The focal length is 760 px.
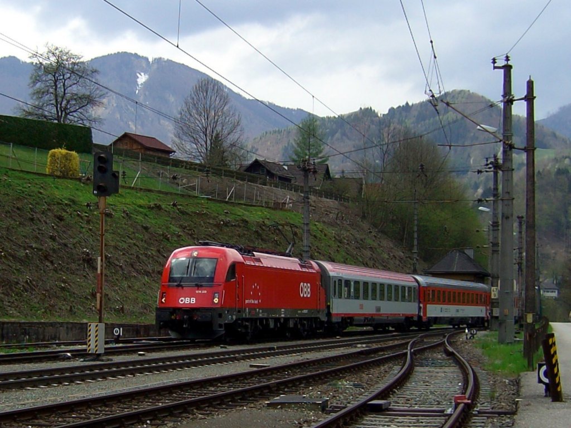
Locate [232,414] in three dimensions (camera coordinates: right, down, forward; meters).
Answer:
(-0.79, 2.96, 11.17)

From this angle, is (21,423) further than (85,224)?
No

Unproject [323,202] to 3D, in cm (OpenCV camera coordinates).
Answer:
(382, -122, 7662)

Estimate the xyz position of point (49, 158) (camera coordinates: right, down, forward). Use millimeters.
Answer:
(-13404, -3149, 42875)

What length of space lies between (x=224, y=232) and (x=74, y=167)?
10638 mm

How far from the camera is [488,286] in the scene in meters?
67.3

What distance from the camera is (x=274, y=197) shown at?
69.9m

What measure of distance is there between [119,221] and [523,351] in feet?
82.2

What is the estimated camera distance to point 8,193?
35.2 meters

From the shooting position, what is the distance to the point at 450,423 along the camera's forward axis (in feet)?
32.9

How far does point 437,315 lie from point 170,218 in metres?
17.4

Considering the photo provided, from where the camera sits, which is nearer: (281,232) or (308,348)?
(308,348)

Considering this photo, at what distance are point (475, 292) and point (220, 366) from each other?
3999 centimetres

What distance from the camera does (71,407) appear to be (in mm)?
10508

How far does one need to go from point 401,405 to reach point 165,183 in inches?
1868

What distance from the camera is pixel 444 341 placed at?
30312 millimetres

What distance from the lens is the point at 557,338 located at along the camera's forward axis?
3872 cm

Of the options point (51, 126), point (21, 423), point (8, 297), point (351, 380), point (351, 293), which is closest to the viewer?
point (21, 423)

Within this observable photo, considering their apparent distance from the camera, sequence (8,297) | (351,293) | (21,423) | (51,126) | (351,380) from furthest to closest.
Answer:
1. (51,126)
2. (351,293)
3. (8,297)
4. (351,380)
5. (21,423)

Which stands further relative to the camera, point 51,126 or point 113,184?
point 51,126

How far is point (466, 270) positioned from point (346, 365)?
181 ft

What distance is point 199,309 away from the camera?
77.9 feet

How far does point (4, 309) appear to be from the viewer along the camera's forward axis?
2722 cm
